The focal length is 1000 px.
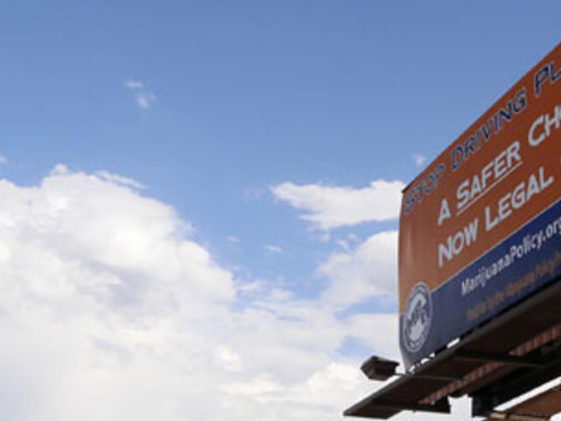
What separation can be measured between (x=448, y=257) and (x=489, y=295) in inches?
82.5

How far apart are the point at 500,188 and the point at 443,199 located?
2522 millimetres

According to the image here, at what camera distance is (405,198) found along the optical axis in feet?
83.7

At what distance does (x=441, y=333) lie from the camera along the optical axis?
22601 mm

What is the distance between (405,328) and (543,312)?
5.84m

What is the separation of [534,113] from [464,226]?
3.30 m

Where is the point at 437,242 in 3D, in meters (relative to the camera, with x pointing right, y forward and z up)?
(3.73, 23.38, -0.76)

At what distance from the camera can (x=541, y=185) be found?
19.4 m

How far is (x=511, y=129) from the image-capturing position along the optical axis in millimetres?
20863

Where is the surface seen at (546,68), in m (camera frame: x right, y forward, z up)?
(5.40, 20.03, 2.87)

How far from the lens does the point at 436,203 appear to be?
23.7 metres

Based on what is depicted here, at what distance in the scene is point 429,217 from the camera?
24.0 meters

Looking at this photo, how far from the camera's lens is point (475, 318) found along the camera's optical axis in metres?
21.4

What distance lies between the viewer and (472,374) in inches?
909

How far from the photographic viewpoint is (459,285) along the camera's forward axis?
22.1m

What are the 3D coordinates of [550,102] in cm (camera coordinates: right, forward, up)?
(536, 1960, 213)
